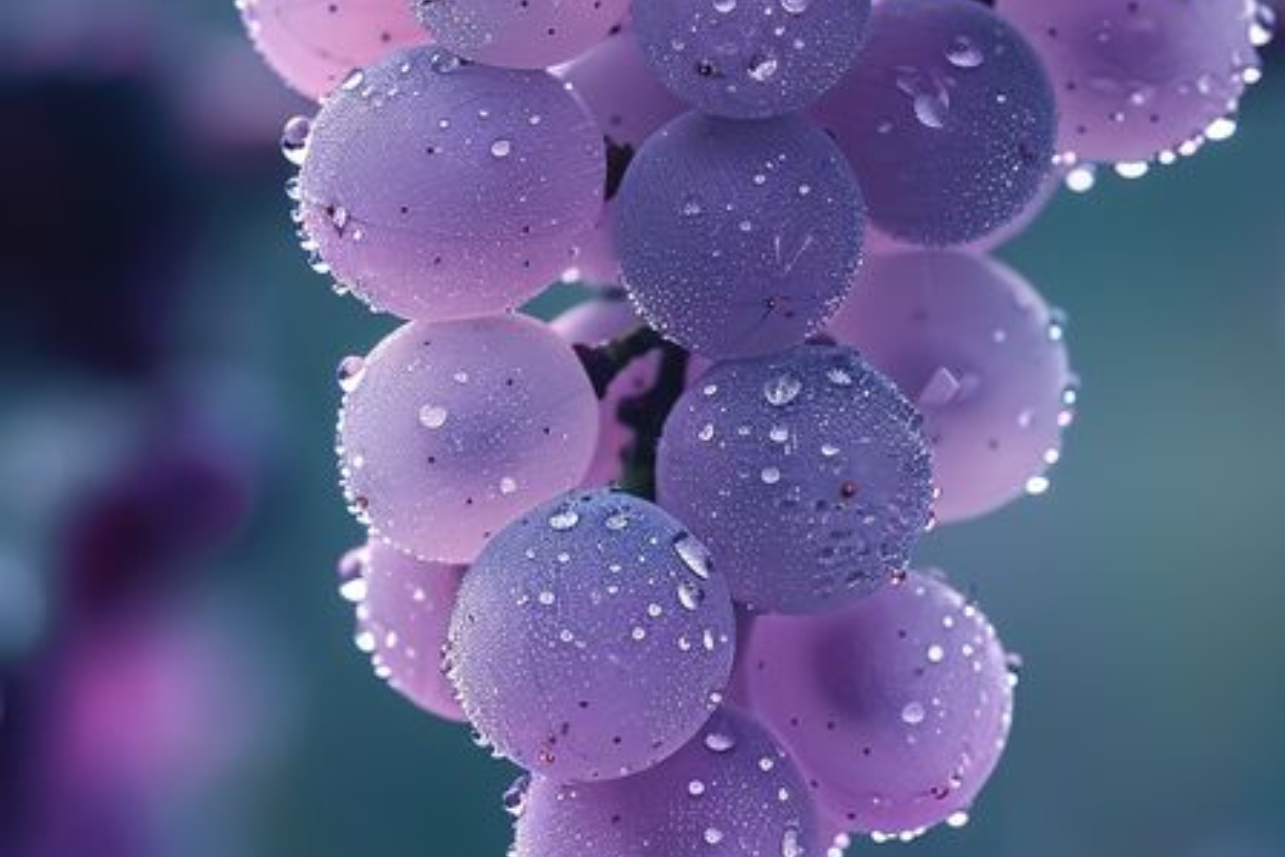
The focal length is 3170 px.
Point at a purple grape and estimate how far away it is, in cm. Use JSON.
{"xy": [590, 636], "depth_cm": 19.2}
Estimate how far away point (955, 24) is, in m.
0.209
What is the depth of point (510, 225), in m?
0.203
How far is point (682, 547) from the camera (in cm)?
19.8
